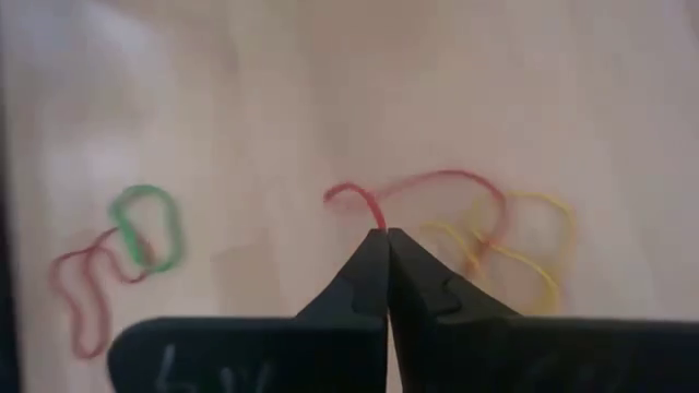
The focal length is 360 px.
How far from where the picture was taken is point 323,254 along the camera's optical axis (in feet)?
0.665

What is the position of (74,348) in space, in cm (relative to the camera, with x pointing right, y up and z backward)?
(-19.9, -11.2, -25.4)

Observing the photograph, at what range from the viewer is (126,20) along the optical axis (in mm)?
269

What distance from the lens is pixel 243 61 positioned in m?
0.232

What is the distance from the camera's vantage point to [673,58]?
0.160 metres

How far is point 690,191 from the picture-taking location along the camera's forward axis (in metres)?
0.154

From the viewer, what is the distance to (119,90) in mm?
264

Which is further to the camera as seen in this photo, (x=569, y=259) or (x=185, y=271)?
(x=185, y=271)

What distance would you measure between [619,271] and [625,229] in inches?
0.75

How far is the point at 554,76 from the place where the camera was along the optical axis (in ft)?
0.572

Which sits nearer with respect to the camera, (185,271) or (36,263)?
(185,271)

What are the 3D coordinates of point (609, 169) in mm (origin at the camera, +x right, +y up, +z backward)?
(123, 12, -164)

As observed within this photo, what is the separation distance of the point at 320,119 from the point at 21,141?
27.2 centimetres

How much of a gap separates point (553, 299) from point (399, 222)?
0.082 m

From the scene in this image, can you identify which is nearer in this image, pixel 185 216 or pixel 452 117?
pixel 452 117

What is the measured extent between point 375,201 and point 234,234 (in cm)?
9.3

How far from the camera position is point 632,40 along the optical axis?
16.5 cm
